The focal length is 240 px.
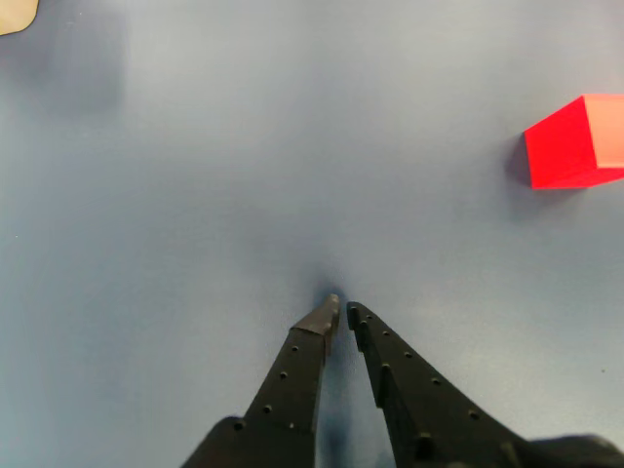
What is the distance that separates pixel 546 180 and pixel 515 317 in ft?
0.267

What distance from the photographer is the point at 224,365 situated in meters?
0.148

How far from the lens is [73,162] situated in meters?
0.171

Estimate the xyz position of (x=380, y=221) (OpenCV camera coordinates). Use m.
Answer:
(0.047, -0.007, 0.150)

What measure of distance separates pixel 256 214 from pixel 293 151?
0.159 ft

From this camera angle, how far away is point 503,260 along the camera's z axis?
0.143m

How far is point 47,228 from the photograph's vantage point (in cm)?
16.7

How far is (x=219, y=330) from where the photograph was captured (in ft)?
0.495

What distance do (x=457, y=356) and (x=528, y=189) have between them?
0.110 meters

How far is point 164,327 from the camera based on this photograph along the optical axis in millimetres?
154

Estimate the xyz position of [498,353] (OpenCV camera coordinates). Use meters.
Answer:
(0.112, 0.069, 0.138)

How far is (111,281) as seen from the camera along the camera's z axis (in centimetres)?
15.9

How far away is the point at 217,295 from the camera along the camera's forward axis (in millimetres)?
153

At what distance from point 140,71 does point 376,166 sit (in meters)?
0.183

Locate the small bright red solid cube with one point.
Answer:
[575, 143]

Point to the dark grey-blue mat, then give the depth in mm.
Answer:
(196, 195), 162 mm
